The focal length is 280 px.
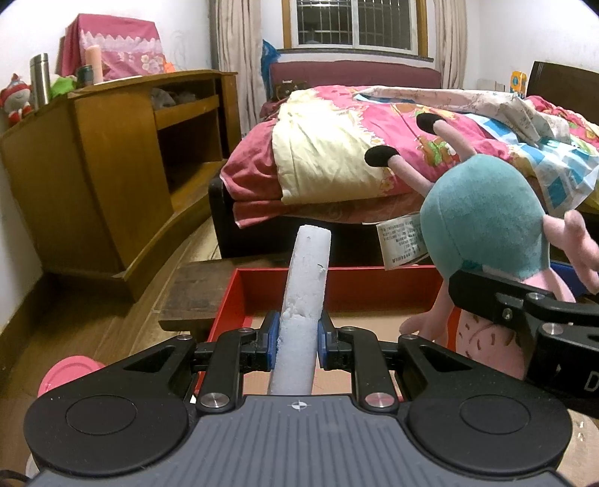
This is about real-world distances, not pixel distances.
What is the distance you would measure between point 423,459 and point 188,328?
0.41m

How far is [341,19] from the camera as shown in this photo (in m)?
2.17

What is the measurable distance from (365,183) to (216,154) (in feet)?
4.06

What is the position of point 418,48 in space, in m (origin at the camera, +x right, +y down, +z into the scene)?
(1.269, -2.171, 2.196)

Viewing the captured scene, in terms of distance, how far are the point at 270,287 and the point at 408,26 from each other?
3238 mm

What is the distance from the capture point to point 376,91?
82.1cm

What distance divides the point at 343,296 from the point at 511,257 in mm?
283

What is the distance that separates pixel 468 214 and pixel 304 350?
0.309ft

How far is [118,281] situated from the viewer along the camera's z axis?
26.52 inches

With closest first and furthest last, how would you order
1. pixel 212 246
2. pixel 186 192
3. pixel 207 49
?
pixel 212 246 < pixel 186 192 < pixel 207 49

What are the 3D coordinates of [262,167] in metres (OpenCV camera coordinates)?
(-0.062, -0.147, 0.465)

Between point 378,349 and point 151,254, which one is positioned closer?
point 378,349

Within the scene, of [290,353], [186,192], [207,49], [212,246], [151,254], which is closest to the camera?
[290,353]

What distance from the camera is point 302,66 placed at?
220.7 cm

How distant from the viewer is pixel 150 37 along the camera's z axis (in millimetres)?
1022

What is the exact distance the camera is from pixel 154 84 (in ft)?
2.33

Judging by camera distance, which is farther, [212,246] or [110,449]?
[212,246]

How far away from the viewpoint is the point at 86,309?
0.72 meters

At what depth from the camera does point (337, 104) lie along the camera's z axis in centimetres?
80.5

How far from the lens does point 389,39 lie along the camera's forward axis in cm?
222.7

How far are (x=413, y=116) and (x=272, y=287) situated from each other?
41.0cm

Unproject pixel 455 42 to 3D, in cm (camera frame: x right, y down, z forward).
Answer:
(158.3, -213.5, 190.2)

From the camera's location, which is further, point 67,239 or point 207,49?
point 207,49
